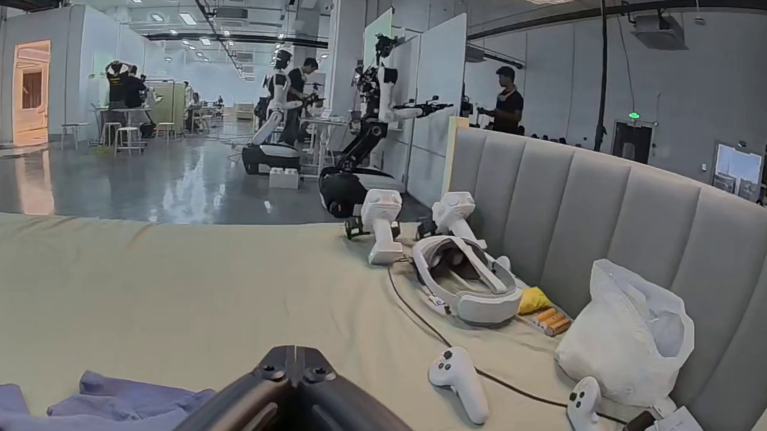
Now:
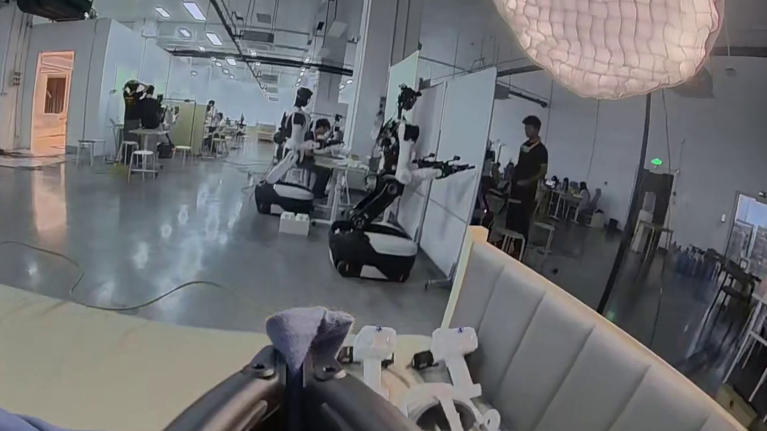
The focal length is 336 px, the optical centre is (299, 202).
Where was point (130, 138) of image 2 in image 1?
[114, 118]
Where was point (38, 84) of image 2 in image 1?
[15, 77]
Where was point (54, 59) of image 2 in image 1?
[29, 51]
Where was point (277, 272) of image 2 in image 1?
[272, 219]
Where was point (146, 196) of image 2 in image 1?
[134, 170]
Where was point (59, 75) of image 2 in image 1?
[35, 70]
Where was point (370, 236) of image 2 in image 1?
[359, 176]
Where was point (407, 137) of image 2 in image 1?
[387, 79]
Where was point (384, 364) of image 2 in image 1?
[392, 232]
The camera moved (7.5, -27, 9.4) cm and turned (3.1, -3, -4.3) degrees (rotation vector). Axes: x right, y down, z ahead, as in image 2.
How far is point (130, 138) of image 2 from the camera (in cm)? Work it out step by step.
Match in image 1: (114, 118)
Lens distortion: too large to triangulate
Depth by eye ~ 563.1 cm
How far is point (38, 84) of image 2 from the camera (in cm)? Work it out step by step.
Match in image 1: (15, 77)
Lens distortion: too large to triangulate
Depth by eye ~ 541.0 cm
